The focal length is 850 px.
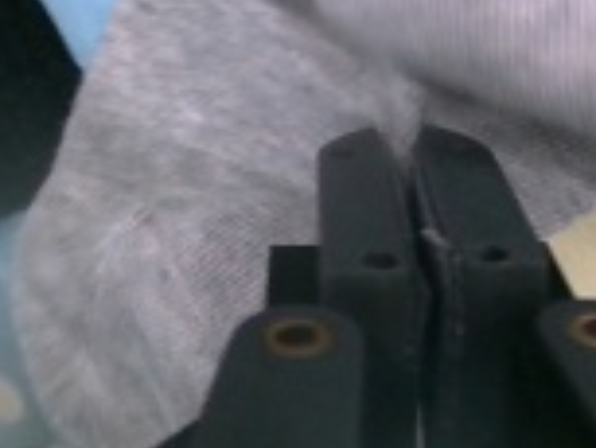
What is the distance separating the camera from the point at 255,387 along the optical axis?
65mm

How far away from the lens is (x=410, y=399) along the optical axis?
82mm

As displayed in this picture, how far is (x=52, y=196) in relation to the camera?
0.125m

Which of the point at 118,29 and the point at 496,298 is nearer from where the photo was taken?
the point at 496,298

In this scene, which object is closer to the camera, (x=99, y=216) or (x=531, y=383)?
(x=531, y=383)

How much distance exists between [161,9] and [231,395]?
0.067 meters

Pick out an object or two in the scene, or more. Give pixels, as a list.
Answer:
- grey sock [356, 72]

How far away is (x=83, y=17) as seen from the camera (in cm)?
13.9

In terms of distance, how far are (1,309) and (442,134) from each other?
7.6 cm

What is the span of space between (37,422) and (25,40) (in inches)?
2.34

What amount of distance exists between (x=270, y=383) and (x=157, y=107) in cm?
5.9

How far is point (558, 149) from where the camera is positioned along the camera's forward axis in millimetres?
97

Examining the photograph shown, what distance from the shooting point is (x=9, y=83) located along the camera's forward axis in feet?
0.437

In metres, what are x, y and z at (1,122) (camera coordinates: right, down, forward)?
(-0.046, -0.016, 0.132)

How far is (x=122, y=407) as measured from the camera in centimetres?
11.5

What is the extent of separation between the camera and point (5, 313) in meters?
0.134

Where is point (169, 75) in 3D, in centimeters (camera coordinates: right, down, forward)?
(-1.7, -2.0, 11.5)
